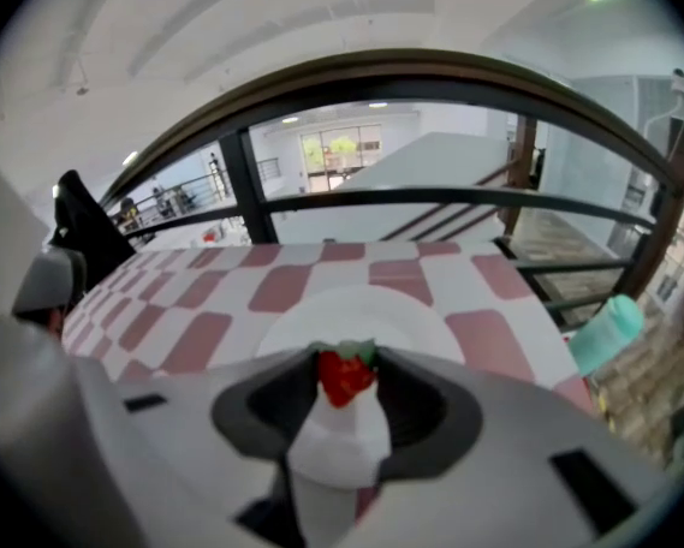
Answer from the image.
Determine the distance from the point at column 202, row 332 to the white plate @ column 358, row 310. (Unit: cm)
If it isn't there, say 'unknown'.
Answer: 17.0cm.
